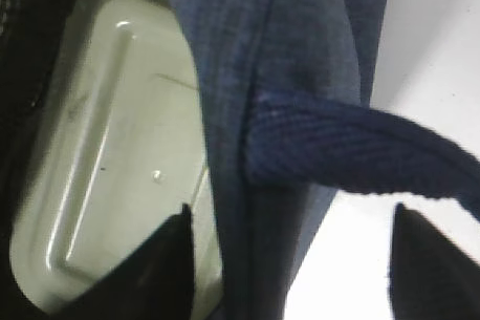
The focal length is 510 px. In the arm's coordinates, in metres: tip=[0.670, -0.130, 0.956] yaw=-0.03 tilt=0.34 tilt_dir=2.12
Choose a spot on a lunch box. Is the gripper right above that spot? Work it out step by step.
Lunch box: at (115, 147)
Spot straight below the gripper: (342, 144)
Offset right in the picture ~ -0.076 m
Offset up in the picture ~ 0.013 m
Picture right, in the arm's axes = (cos(yaw), sin(yaw)) = (cos(-0.03), sin(-0.03)) = (1.000, -0.030)
Picture up, in the arm's axes = (-sin(yaw), cos(yaw)) = (0.030, 1.000)
Move = offset right * picture right + offset up * picture up = -0.076 * (1.000, -0.030) + 0.013 * (0.030, 1.000) = (-0.076, 0.015) m
New position = tip + move = (0.670, -0.130) + (-0.076, 0.015) = (0.594, -0.115) m
Length of the move = sqrt((-0.076)**2 + 0.015**2) = 0.077 m
Lined up (within 0.02 m)? 0.077 >= 0.02, so no
